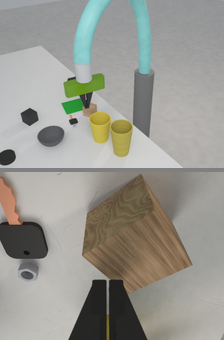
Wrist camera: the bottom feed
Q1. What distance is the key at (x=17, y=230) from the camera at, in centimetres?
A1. Approximately 11.3 centimetres.

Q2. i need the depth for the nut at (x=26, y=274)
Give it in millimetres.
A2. Depth: 141 millimetres.

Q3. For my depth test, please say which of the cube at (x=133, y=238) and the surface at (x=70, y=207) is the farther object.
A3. It would be the surface at (x=70, y=207).

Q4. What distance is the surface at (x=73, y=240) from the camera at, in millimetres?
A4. Its depth is about 124 millimetres.

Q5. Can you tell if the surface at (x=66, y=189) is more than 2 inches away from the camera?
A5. Yes.

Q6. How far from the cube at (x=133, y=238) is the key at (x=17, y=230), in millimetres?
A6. Close to 74 millimetres.

